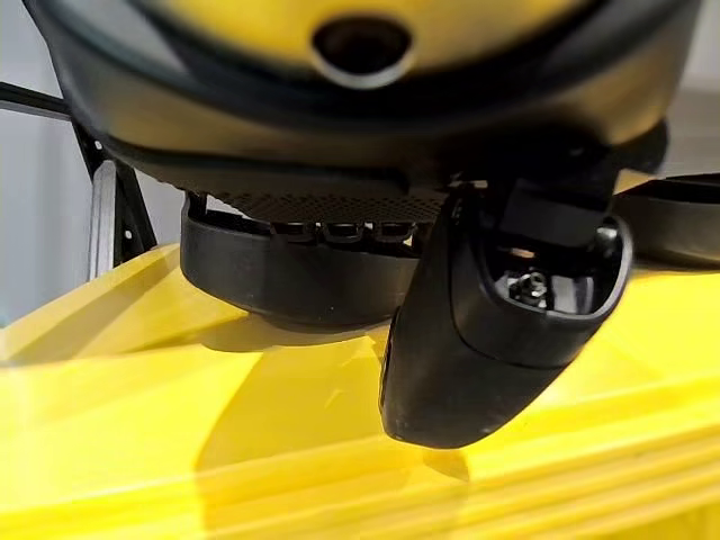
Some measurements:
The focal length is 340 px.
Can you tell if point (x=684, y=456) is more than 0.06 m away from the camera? yes
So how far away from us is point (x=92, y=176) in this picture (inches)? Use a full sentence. In this image, the depth of point (x=92, y=176) is roughly 20.8 in.
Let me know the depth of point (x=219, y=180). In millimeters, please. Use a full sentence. The camera sees point (x=219, y=180) at a depth of 63 mm.
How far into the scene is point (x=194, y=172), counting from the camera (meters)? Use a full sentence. Along the camera's viewing axis, point (x=194, y=172) is 0.061 m out.
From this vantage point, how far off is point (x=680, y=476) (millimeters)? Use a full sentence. From the lens, point (x=680, y=476) is about 141 mm away.
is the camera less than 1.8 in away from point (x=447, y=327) no
